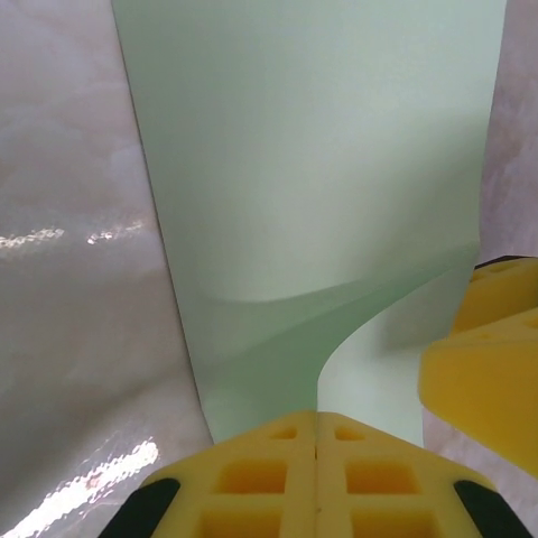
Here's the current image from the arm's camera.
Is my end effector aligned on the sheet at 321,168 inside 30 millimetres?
No.
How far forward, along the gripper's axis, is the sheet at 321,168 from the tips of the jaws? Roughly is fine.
5 centimetres along the approach axis.
